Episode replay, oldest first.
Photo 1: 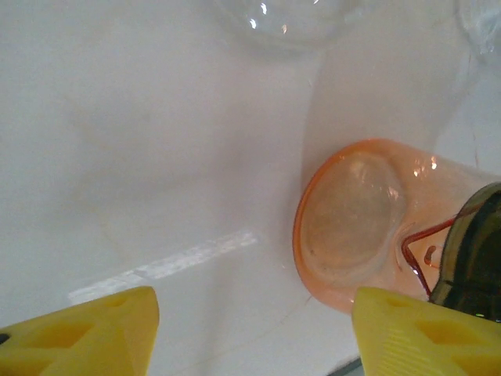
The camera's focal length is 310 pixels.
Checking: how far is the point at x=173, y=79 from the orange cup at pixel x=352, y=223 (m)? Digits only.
0.135
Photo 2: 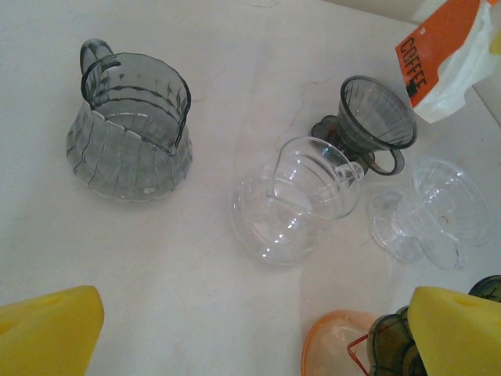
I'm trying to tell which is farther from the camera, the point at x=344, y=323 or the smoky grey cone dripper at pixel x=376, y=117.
smoky grey cone dripper at pixel x=376, y=117
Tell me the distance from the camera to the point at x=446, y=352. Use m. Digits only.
0.077
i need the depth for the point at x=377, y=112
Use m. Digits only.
0.395
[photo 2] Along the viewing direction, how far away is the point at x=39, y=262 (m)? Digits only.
0.236
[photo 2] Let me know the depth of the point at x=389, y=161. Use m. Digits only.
0.446
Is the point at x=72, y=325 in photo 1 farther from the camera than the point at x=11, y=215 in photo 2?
No
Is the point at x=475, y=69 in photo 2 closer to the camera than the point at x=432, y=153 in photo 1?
No
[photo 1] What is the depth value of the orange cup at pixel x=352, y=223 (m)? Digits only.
0.195
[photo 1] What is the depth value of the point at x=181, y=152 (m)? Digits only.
0.145
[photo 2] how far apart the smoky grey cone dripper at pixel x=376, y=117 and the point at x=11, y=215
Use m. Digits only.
0.401
